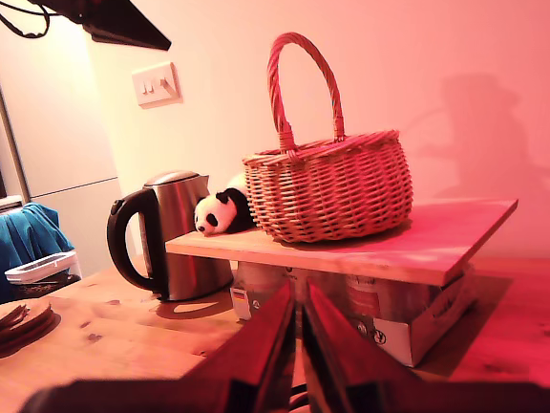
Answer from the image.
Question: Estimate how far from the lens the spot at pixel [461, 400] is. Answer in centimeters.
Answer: 5.4

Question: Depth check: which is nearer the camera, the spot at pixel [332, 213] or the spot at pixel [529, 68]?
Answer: spot at pixel [332, 213]

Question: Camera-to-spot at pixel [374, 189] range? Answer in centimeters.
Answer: 51.9

